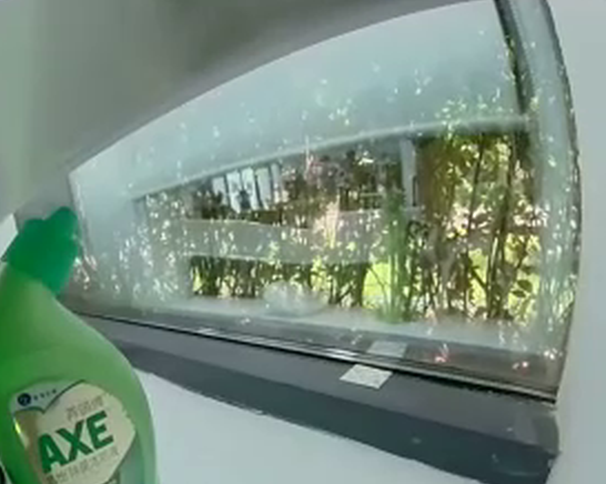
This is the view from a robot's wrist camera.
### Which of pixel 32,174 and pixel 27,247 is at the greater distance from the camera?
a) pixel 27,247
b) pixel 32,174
b)

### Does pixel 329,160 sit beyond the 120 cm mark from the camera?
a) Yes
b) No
b)

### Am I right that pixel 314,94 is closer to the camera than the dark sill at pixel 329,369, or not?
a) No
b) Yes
a)

